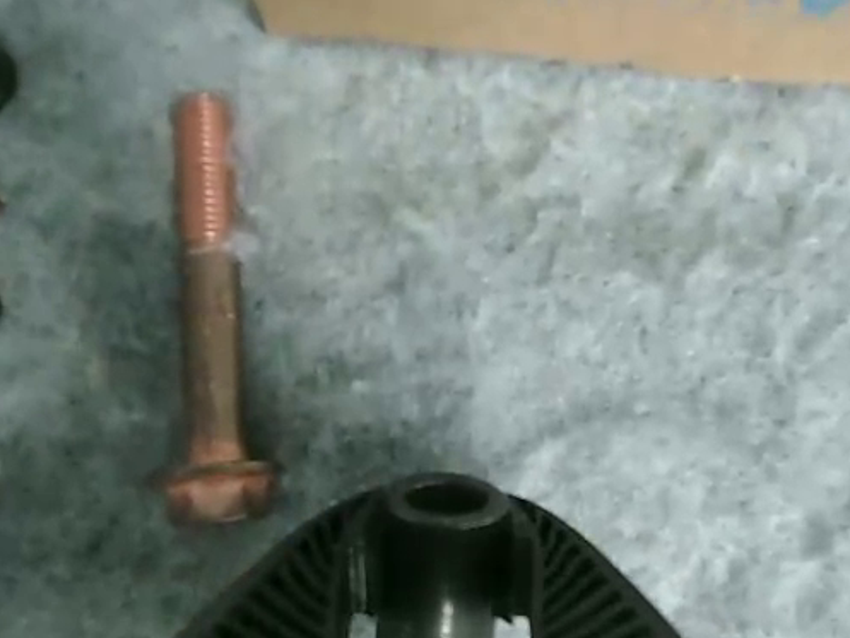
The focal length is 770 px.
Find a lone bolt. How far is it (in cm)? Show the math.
Position in the image: (214, 301)
Edges: (219, 522), (229, 108)
Span in the image = √((229 − 219)² + (522 − 108)²) = 414 px
True span ≈ 7.2 cm
Depth = focal length × true span / span in the image = 770 × 7.2 / 414 = 13.4 cm
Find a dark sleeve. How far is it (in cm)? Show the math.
Position in the image: (436, 635)
Edges: (366, 604), (508, 604)
Span in the image = 508 − 366 = 142 px
True span ≈ 2.0 cm
Depth = focal length × true span / span in the image = 770 × 2.0 / 142 = 10.8 cm
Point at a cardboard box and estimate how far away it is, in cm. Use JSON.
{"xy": [633, 11], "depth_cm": 12.2}
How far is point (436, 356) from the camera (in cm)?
13.5
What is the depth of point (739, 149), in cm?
14.1
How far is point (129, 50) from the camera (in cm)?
14.1
